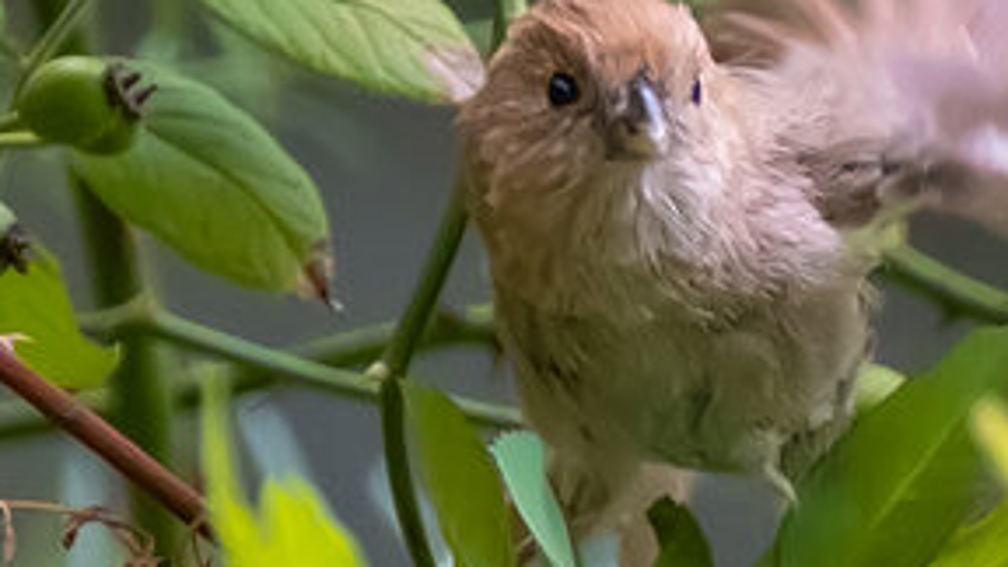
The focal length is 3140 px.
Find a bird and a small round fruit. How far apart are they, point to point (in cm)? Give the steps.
Bird: pixel (908, 82), depth ≈ 34.5 cm
Small round fruit: pixel (85, 103), depth ≈ 31.6 cm
Offset across the image ≈ 8.2 cm
Depth offset = 34.5 − 31.6 = 2.9 cm
Straight-line distance = √(offset across the image² + depth offset²) = √(8.2² + 2.9²) = 8.7 cm
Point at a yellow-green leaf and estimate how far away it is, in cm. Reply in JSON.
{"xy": [334, 12], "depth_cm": 33.6}
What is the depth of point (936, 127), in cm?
34.3
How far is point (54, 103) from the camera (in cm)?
31.5
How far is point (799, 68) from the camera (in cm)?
36.7
